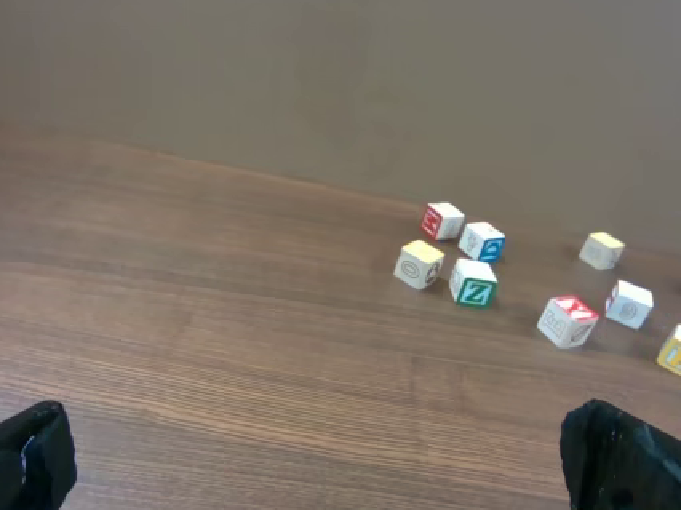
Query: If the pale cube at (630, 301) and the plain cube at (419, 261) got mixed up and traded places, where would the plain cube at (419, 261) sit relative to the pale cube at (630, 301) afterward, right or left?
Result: right
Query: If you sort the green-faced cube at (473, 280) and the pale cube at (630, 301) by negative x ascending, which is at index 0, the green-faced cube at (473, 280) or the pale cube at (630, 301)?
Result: the pale cube
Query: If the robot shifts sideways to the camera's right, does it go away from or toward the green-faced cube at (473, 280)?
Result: toward
